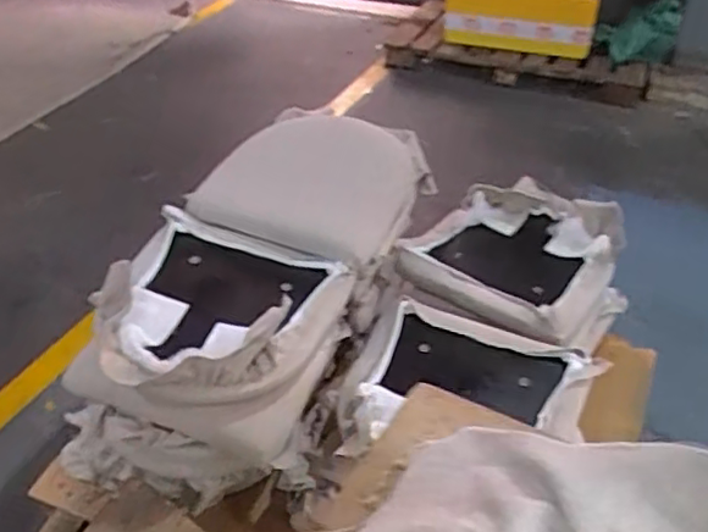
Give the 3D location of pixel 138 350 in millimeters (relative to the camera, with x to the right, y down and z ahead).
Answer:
(-399, 157, 1374)

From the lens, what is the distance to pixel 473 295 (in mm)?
1726

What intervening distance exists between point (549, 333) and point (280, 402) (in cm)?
61.9

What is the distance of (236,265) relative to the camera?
1.642m

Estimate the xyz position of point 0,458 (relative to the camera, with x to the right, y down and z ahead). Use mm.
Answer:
(-878, 478, 1843)

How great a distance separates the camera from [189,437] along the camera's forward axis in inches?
55.10

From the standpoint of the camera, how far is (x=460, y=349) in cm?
161.3

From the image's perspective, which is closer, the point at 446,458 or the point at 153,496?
the point at 446,458

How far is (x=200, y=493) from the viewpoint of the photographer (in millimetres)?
1473

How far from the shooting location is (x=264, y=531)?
150.9cm

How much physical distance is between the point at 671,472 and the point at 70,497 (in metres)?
1.436

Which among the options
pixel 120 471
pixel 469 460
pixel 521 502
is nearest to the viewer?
pixel 521 502

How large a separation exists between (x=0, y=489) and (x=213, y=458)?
0.719 m

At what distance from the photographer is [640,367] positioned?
175.6cm

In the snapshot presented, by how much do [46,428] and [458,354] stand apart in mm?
1051

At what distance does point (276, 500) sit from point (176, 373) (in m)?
0.353

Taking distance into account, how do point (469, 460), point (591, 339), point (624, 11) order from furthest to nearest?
point (624, 11)
point (591, 339)
point (469, 460)

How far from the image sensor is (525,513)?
0.440 m

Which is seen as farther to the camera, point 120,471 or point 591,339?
point 591,339

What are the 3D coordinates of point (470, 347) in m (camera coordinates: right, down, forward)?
(0.254, 0.177, 1.620)

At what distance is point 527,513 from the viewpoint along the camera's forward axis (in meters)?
0.440

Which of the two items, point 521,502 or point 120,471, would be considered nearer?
point 521,502

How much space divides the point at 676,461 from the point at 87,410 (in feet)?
4.207
